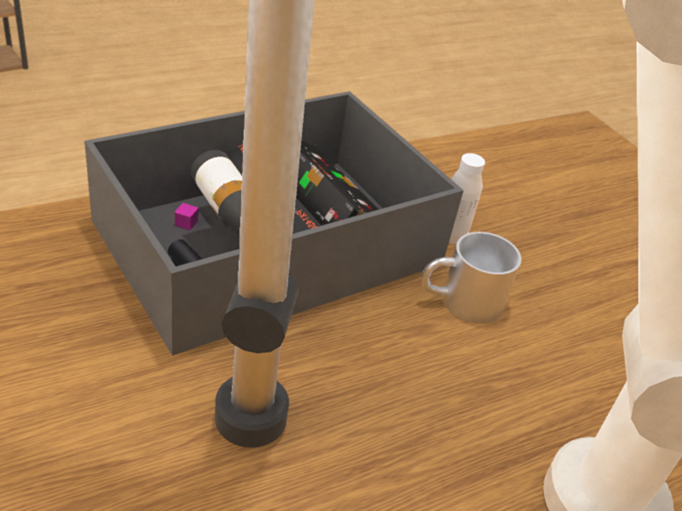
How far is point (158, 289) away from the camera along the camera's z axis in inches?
32.50

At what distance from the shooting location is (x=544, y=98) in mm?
3057

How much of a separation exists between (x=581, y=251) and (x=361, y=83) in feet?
6.49

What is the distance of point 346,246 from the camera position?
89.9 centimetres

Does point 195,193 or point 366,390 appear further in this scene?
point 195,193

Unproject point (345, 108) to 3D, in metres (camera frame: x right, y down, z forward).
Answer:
(0.007, -0.211, 1.120)

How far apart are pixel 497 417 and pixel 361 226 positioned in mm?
258

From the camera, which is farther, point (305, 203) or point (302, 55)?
point (305, 203)

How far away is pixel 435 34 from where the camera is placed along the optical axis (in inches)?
133.47

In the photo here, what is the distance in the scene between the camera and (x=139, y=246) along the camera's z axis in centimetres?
84.7

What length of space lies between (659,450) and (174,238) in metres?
0.62

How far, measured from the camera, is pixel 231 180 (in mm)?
905

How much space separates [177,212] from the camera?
3.285 feet

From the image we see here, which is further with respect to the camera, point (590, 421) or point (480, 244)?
point (480, 244)

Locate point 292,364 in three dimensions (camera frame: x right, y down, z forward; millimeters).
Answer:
(-53, 120, 864)

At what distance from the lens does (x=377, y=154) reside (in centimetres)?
108.3

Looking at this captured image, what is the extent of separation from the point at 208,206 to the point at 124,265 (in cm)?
17.2
